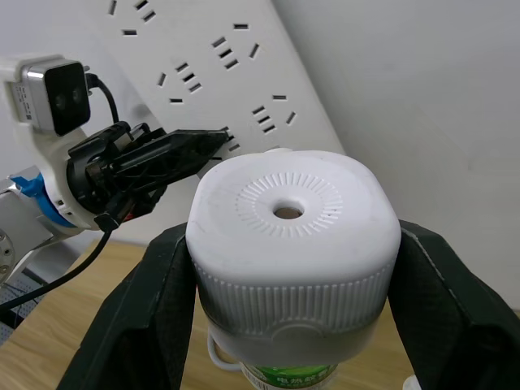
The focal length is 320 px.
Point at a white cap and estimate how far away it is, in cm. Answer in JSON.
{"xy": [293, 288], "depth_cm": 6.8}
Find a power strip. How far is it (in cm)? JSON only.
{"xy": [210, 64], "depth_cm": 18.7}
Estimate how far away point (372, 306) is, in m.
0.077
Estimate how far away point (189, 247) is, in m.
0.079
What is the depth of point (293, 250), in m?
0.072
